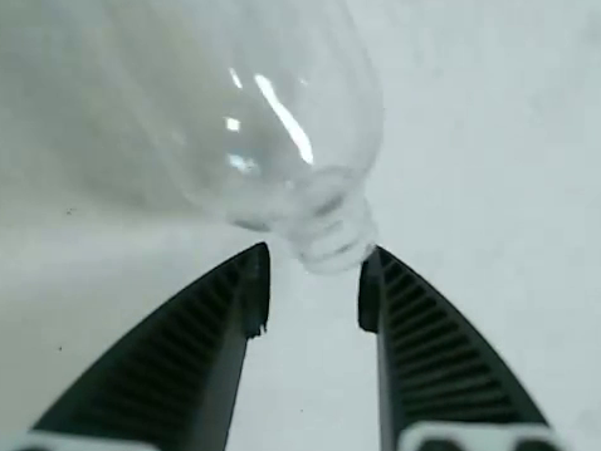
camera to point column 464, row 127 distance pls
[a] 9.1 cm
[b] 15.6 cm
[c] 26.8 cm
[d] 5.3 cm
[b]
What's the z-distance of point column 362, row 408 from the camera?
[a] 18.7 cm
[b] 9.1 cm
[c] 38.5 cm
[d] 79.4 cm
[a]
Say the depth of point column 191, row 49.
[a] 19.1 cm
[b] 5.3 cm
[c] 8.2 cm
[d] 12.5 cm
[d]
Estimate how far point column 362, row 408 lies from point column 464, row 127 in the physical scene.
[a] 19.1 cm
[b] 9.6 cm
[b]
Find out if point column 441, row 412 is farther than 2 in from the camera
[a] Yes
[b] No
[a]
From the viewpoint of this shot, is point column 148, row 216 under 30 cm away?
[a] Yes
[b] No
[a]
